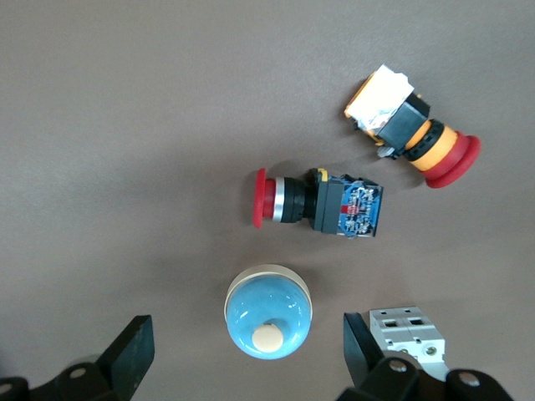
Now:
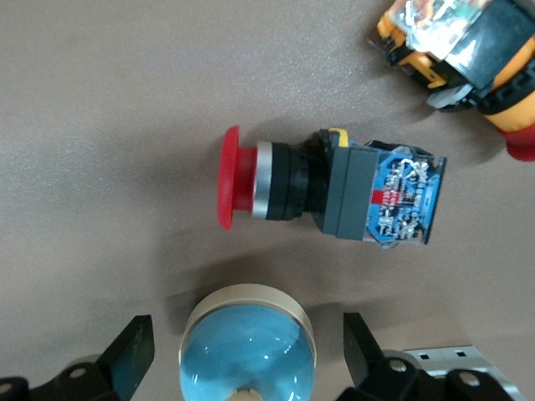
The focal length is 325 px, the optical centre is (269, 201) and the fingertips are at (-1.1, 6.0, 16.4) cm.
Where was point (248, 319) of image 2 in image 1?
[269, 284]
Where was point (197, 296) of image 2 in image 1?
[235, 272]
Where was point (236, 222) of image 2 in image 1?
[263, 224]
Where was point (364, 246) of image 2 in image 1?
[337, 238]
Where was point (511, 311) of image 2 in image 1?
[439, 282]
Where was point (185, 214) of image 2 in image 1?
[230, 219]
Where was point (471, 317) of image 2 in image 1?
[414, 287]
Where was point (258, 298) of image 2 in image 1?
[275, 272]
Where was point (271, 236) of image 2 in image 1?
[283, 232]
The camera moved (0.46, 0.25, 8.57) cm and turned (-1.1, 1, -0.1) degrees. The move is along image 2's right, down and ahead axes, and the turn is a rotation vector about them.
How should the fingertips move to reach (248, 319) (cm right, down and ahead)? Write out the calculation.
Same point in image 1: (269, 284)
Lens distortion: small
Corrected for the turn = (269, 284) rotated by (1.1, -1, 0.1) degrees = (263, 277)
Shift in y = 277 - 319 = -42 px
Pixels from centre = 277 - 201 = 76 px
Depth = (focal length * move down - pixels from centre * move ahead) / shift = (325 * 0.25 - 76 * 8.57) / (-42) = (81.25 - 651.32) / (-42) = -570.07 / (-42) = 13.6 cm
Right of the camera = (x - centre x) * depth / focal length = (248 - 269) * 13.6 / 325 = -0.9 cm
Down from the camera = (y - centre y) * depth / focal length = (319 - 201) * 13.6 / 325 = 4.9 cm
From the fingertips = (right, down, depth) - fingertips = (-0.9, 4.9, 13.6) - (-1.1, 6.0, 16.4) = (0.2, -1.1, -2.8) cm
Is that point where the fingertips would close? maybe
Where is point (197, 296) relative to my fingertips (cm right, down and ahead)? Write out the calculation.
Same point in image 1: (235, 272)
Lens distortion: small
Corrected for the turn = (235, 272) rotated by (1.1, -1, 0.1) degrees = (229, 266)
Shift in x = 229 - 197 = 32 px
Pixels from centre = 229 - 269 = -40 px
Depth = (focal length * move right - pixels from centre * move ahead) / shift = (325 * 0.46 - (-40) * 8.57) / 32 = (149.5 - (-342.8)) / 32 = 492.3 / 32 = 15.4 cm
Right of the camera = (x - centre x) * depth / focal length = (197 - 269) * 15.4 / 325 = -3.4 cm
Down from the camera = (y - centre y) * depth / focal length = (296 - 201) * 15.4 / 325 = 4.5 cm
From the fingertips = (right, down, depth) - fingertips = (-3.4, 4.5, 15.4) - (-1.1, 6.0, 16.4) = (-2.3, -1.5, -1.0) cm
Is that point where the fingertips would close? maybe
